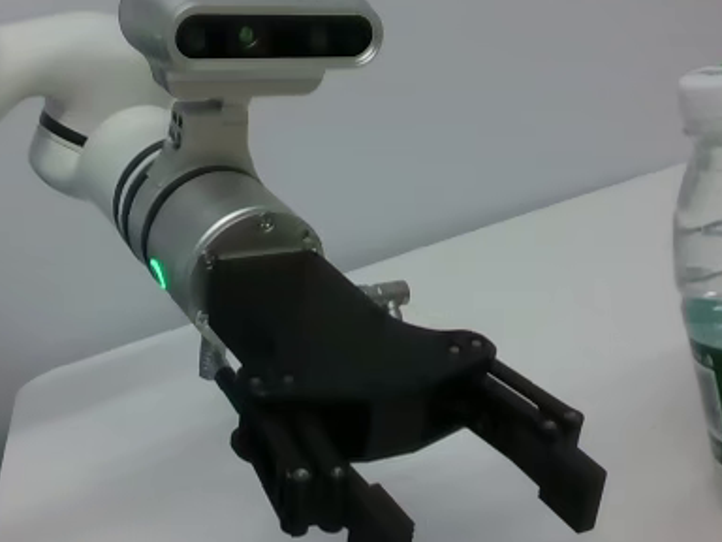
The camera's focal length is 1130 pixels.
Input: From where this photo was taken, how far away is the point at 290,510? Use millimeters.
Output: 312 mm, roughly.
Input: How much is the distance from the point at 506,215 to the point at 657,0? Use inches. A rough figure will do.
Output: 8 in or so.
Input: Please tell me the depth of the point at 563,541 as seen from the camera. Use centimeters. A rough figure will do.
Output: Close to 49 cm.
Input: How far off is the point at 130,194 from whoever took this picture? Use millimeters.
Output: It's 428 mm away.
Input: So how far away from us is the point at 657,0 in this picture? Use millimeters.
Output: It's roughly 881 mm from the lens.
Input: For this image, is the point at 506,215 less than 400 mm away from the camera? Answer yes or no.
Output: no
